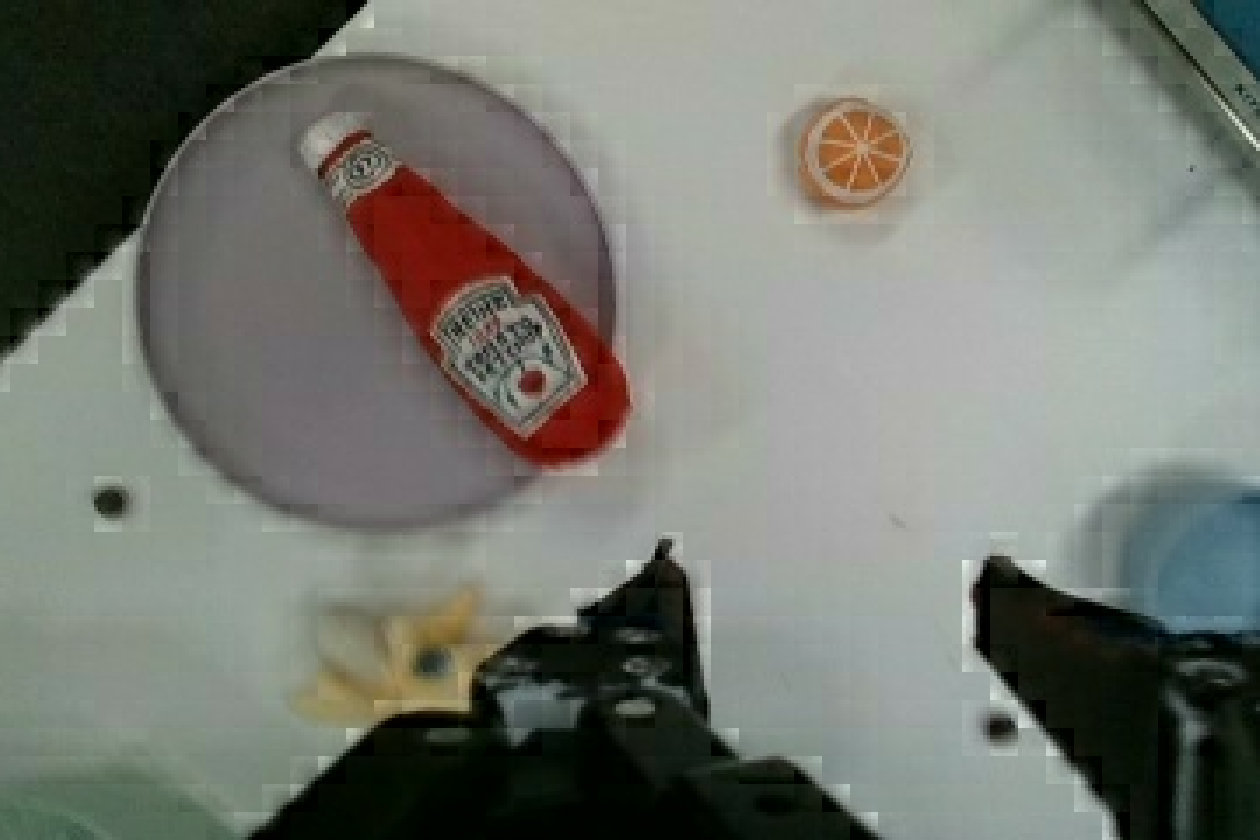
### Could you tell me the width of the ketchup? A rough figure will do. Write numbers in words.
six centimetres

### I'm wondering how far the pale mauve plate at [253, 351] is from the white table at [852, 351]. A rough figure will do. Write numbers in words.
thirty centimetres

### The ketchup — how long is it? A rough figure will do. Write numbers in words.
twenty-one centimetres

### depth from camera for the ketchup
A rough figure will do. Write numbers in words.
forty-nine centimetres

